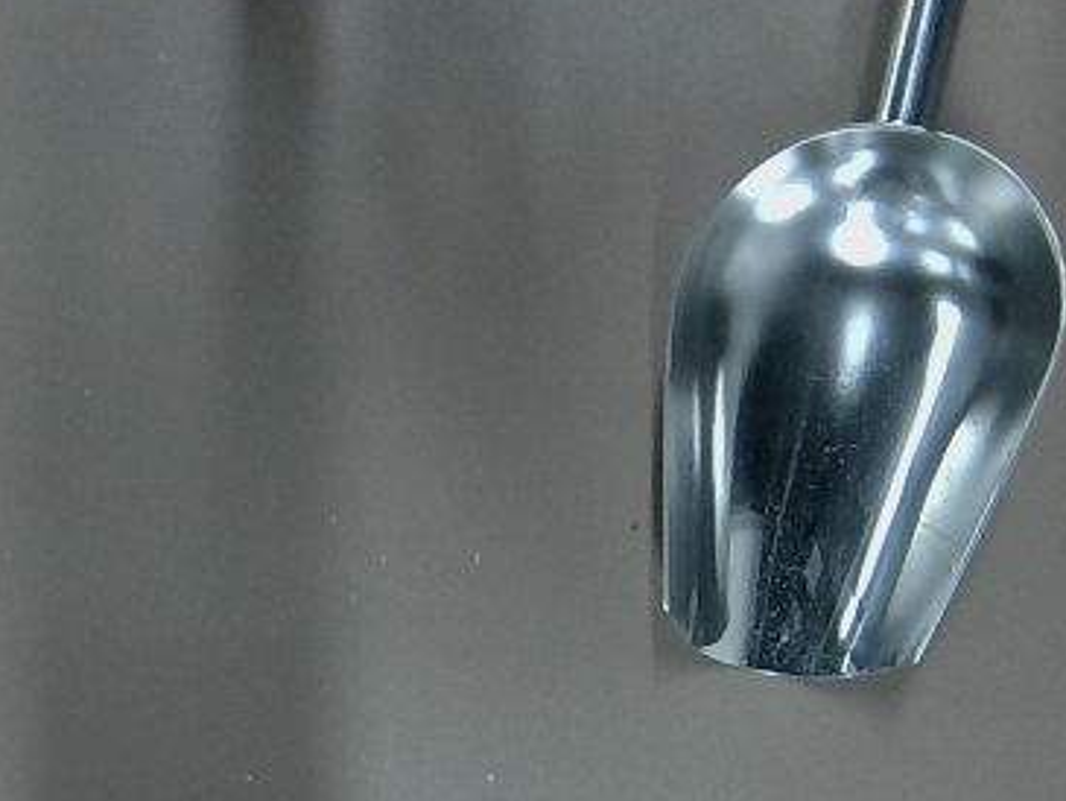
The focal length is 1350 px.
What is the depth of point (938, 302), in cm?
34.6
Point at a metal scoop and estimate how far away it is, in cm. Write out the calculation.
Pixel: (871, 290)
Opposite edges: (731, 192), (1060, 321)
Span in the image = sqrt((1060 - 731)**2 + (321 - 192)**2) = 353 px
Actual span ~ 8.7 cm
Distance from the camera = focal length * actual span / span in the image = 1350 * 8.7 / 353 = 33.3 cm
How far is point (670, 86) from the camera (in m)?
0.386
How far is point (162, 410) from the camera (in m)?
0.399
